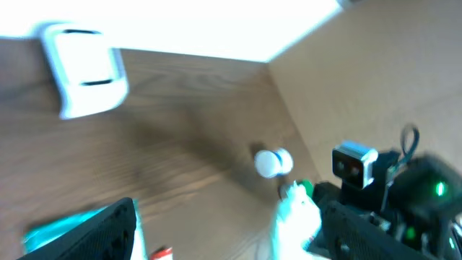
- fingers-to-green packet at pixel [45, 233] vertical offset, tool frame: 171 millimetres down
